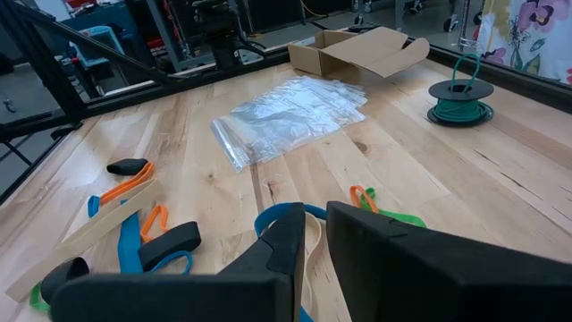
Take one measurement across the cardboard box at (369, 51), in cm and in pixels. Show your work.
Real size: about 25.9 cm
Opposite edges: (290, 51), (428, 51)
Apparent size = 428 - 290 = 138 px
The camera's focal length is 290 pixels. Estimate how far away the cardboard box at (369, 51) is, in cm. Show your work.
Depth = focal length * real size / apparent size = 290 * 25.9 / 138 = 54.4 cm
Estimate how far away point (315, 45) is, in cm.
65.0
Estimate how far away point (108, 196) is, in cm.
36.6
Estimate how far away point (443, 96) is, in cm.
33.4
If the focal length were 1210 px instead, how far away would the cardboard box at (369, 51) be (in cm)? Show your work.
Depth = focal length * real size / apparent size = 1210 * 25.9 / 138 = 227.1 cm
